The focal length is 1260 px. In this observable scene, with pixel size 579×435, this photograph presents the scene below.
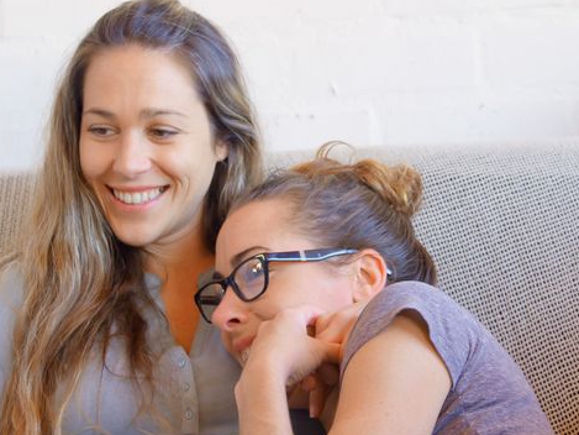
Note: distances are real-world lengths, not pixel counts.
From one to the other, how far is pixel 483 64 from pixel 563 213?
1.42ft

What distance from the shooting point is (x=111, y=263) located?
1.66 m

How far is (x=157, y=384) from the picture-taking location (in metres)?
1.54

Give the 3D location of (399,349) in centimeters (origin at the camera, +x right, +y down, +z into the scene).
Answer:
(11, 13, 123)

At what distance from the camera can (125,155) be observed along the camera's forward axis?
61.6 inches

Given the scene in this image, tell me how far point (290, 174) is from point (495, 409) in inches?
17.2

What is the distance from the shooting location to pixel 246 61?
2.04m

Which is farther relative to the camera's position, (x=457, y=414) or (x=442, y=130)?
(x=442, y=130)

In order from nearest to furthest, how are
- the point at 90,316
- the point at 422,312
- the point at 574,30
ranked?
the point at 422,312, the point at 90,316, the point at 574,30

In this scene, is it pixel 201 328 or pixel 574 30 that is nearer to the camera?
pixel 201 328

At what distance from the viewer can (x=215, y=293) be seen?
156cm

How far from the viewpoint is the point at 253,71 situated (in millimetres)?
2041

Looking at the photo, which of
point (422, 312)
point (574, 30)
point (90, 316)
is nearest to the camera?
point (422, 312)

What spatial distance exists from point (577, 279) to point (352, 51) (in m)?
0.61

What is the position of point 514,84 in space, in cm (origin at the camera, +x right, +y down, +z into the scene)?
(36, -22, 203)

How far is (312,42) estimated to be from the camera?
204 centimetres

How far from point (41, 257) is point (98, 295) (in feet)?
0.29

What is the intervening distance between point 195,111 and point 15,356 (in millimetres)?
377

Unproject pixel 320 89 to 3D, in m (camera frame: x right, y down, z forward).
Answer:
(0.05, -0.21, 2.04)

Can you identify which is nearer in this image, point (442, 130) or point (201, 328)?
point (201, 328)

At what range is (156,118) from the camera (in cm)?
159

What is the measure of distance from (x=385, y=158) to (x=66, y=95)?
1.45ft

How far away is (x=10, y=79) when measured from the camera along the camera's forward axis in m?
2.05
